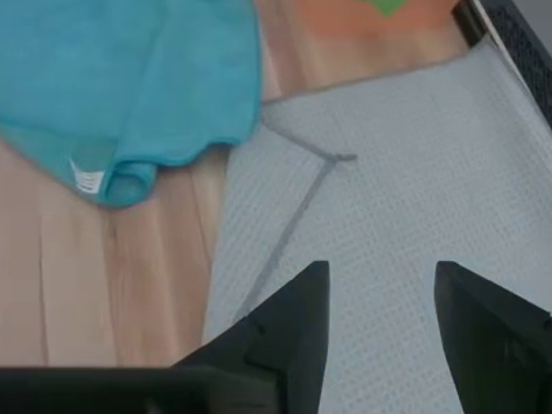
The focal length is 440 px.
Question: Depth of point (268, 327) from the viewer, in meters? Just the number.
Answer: 0.071

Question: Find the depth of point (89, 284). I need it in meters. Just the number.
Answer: 0.361

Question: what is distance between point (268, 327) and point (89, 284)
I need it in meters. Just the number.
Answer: 0.324

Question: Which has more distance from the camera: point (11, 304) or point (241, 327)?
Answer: point (11, 304)

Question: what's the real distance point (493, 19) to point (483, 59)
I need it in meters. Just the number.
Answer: 0.537

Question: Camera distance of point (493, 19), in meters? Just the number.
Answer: 0.871

